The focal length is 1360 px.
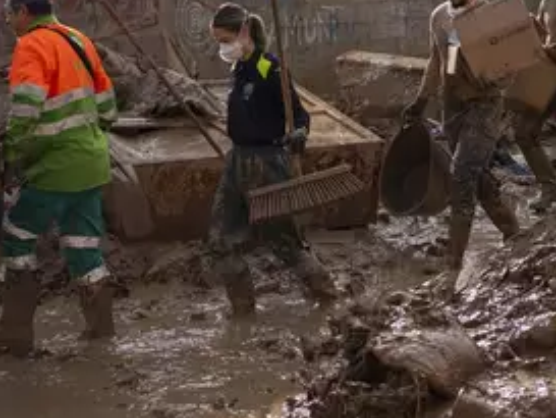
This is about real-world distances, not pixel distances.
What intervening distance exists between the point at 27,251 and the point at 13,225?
0.47ft

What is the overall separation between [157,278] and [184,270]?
178mm

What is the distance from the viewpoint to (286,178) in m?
7.10

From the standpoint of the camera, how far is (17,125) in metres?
6.22

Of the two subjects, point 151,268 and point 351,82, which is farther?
point 351,82

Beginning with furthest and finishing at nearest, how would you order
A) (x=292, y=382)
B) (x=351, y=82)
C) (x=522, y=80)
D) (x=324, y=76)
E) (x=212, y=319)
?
(x=324, y=76) > (x=351, y=82) > (x=522, y=80) > (x=212, y=319) > (x=292, y=382)

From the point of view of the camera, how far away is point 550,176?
9316 mm

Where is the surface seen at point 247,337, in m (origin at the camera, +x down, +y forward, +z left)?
(0.64, 6.79, 0.15)

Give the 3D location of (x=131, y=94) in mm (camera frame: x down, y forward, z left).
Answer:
(-771, 9218, 993)

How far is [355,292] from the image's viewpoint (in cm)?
758

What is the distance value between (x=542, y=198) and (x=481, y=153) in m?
1.97

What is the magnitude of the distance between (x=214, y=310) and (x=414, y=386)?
7.48ft

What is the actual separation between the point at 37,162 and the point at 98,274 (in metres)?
0.64

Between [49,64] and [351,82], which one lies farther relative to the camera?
[351,82]

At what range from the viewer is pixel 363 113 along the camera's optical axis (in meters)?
11.4

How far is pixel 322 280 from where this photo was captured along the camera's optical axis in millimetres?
7263

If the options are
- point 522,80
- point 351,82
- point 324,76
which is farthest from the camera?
point 324,76

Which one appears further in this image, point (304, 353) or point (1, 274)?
point (1, 274)

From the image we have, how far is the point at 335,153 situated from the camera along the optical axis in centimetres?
891

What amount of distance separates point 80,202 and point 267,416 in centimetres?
161

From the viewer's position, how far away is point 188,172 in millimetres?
8477

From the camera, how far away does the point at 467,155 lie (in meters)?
7.73

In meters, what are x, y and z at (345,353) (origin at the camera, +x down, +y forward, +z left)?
(0.62, 5.75, -0.29)
